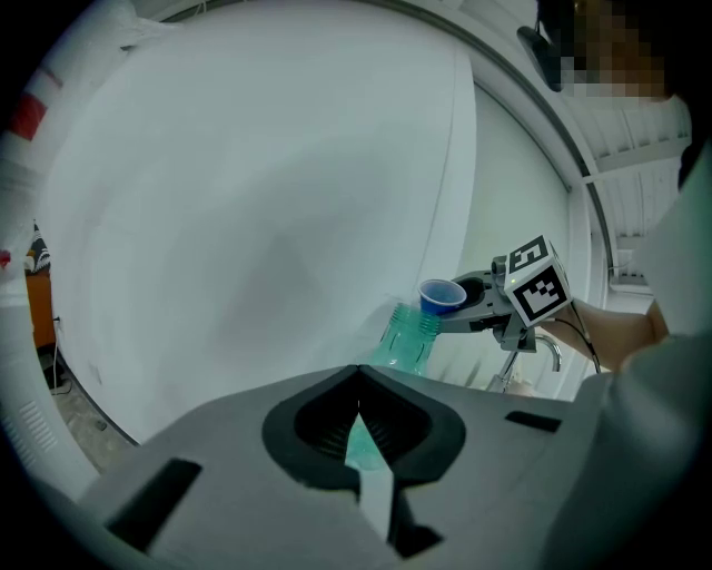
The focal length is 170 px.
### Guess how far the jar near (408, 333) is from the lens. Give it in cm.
Depth: 18.8cm.

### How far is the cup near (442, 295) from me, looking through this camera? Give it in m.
Somewhere near 0.260m.

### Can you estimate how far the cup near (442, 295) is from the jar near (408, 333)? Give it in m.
~0.115m

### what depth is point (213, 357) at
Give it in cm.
I'd estimate 26.6cm.

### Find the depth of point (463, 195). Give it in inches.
Point (463, 195) sits about 13.3in away.

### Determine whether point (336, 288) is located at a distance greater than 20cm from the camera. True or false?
true

